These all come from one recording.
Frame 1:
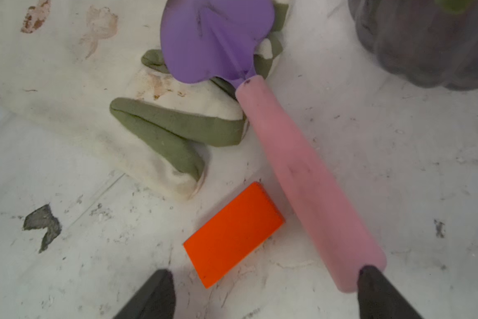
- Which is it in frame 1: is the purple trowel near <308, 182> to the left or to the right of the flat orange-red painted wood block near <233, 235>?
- right
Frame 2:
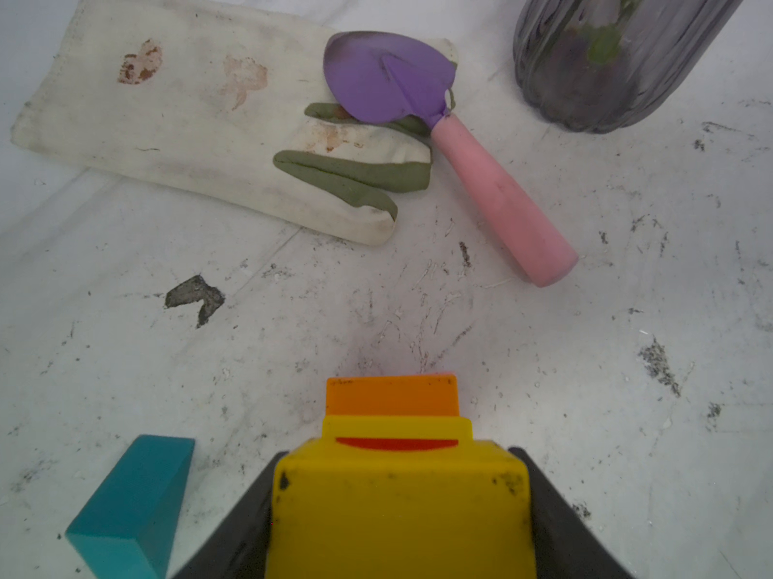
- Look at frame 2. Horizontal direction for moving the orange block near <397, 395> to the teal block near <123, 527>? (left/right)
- left
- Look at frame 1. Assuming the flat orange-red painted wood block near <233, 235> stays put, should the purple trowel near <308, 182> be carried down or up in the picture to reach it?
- down
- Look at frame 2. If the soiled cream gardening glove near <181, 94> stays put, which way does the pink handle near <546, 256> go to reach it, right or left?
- left
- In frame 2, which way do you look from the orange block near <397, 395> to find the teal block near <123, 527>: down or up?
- down
